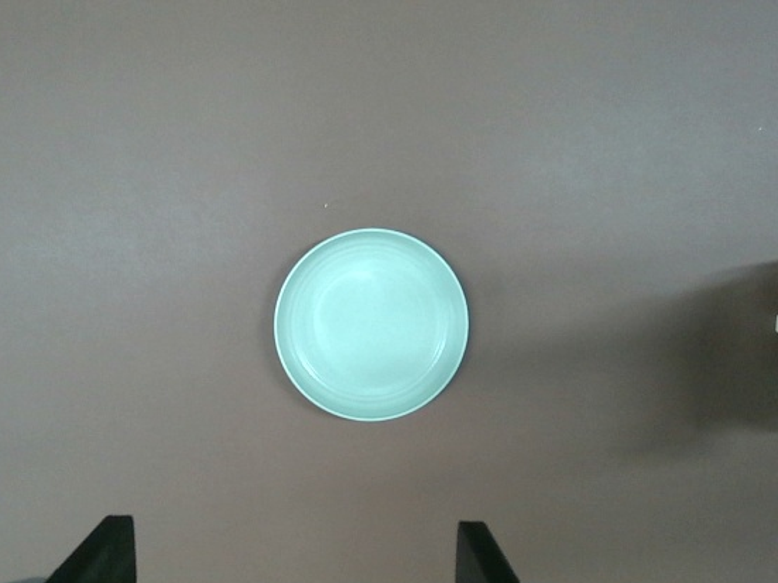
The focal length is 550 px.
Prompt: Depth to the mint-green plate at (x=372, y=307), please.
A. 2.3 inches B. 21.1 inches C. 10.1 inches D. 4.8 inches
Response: B

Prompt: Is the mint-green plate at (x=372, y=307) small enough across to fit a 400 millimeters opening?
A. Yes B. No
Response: A

